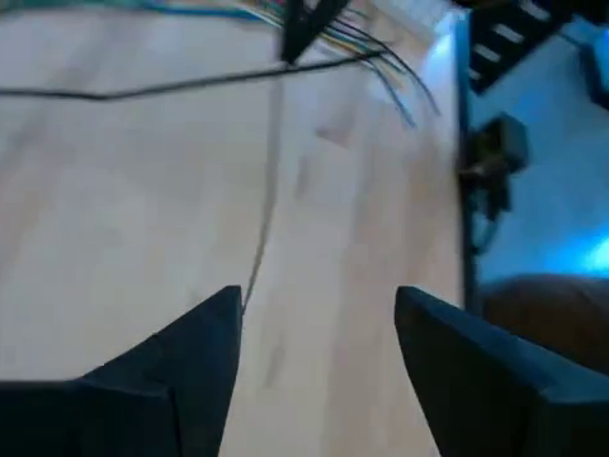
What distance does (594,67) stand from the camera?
7.339 feet

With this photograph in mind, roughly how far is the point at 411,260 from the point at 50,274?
0.250 metres

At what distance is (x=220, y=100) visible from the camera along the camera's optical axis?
0.307 m

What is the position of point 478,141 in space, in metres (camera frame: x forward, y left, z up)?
(0.369, -0.150, 0.075)

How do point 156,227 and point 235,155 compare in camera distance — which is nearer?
point 156,227

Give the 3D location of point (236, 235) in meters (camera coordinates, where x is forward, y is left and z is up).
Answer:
(0.267, 0.045, -0.005)

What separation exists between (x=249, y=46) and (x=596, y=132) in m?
2.262

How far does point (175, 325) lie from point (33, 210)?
18.8 cm

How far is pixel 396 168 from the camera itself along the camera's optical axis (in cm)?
36.3

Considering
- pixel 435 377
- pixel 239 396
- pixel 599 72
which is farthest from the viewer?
pixel 599 72

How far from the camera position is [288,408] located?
236 mm

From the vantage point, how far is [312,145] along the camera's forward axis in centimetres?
33.1

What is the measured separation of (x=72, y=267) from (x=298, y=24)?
0.591 ft

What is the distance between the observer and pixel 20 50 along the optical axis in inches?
9.81

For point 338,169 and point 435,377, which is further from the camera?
point 338,169

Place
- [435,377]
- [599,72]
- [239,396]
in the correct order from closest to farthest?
[435,377] → [239,396] → [599,72]

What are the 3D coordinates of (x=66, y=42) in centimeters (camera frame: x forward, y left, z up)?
(26.6, 16.2, 12.7)

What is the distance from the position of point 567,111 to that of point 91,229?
2330mm

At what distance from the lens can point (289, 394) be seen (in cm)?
24.0

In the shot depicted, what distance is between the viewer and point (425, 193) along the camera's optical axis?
36.6 centimetres

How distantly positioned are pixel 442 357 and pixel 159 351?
5.3 cm

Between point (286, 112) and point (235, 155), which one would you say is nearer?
point (235, 155)

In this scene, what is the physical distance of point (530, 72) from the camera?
80.44 inches
